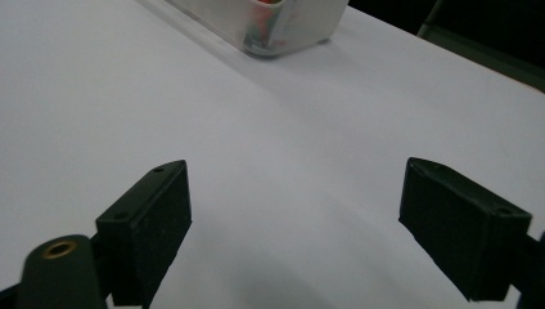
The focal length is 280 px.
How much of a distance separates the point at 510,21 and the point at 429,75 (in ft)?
5.574

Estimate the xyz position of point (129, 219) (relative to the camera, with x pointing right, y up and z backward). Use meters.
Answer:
(-0.032, -0.014, -0.062)

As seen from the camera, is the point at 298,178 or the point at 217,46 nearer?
the point at 298,178

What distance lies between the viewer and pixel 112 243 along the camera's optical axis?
0.204 feet

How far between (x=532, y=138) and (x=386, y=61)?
157 mm

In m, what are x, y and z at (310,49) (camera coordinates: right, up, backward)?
(0.042, 0.113, -0.302)

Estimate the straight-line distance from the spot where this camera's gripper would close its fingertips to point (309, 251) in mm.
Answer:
49

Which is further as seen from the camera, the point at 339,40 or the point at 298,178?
the point at 339,40

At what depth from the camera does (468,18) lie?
5.067 ft

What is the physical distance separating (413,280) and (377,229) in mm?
29

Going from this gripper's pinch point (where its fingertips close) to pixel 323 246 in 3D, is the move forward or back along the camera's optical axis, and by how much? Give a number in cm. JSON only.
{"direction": "forward", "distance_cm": 2.8}

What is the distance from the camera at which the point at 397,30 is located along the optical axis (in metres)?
0.405

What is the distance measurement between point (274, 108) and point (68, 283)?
0.589 feet

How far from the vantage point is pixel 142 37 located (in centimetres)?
25.3

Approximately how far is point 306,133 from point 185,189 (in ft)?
0.409

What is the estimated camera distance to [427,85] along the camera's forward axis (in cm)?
29.4

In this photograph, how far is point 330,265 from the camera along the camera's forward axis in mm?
134

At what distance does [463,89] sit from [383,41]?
11.4cm

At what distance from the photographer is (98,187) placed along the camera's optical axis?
5.54 inches

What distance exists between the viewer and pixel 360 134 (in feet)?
0.697

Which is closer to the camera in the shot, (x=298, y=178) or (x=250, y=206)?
(x=250, y=206)

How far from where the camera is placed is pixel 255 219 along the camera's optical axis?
0.474 feet

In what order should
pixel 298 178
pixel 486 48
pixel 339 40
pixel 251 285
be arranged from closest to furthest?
pixel 251 285 → pixel 298 178 → pixel 339 40 → pixel 486 48

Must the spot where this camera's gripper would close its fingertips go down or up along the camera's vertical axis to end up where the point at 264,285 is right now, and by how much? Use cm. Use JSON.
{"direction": "down", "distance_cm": 5.1}

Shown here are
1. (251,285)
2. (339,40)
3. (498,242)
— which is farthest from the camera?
(339,40)

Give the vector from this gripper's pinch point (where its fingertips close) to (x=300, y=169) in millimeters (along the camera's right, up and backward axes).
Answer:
(9, -3, -62)

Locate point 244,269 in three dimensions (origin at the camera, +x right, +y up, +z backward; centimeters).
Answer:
(-1.2, -5.2, -12.5)
